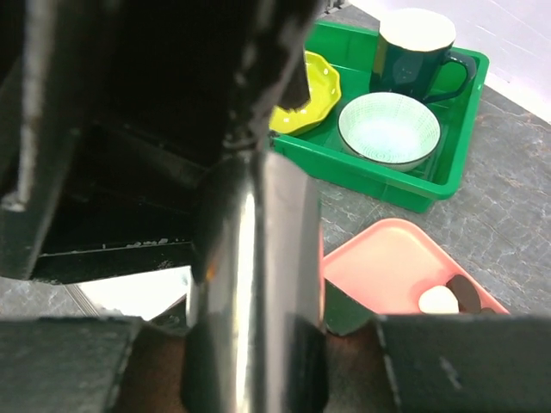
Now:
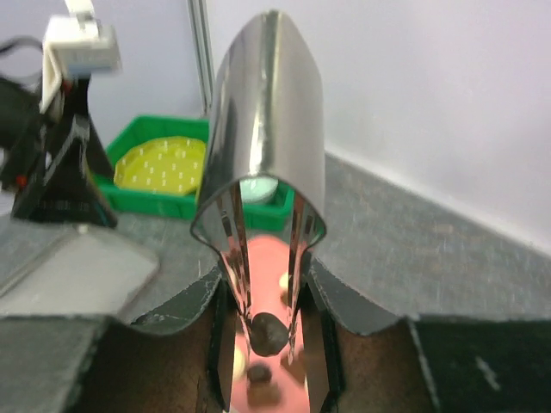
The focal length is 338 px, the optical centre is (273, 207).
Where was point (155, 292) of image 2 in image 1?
hidden
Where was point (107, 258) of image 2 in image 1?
hidden
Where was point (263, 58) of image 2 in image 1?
moved
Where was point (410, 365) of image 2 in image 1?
on the gripper
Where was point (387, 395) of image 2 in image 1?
on the gripper
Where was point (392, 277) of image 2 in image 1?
out of view
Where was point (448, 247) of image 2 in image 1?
out of view
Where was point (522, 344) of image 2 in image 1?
on the gripper
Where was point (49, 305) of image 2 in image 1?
hidden
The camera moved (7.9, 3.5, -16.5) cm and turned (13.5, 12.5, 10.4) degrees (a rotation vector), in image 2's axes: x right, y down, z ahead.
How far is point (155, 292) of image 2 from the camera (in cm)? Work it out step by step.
Match in image 1: hidden, so can't triangulate
Depth ≈ 48.0 cm
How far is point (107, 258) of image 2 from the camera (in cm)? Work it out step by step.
Match in image 1: hidden, so can't triangulate
Depth ≈ 52.1 cm
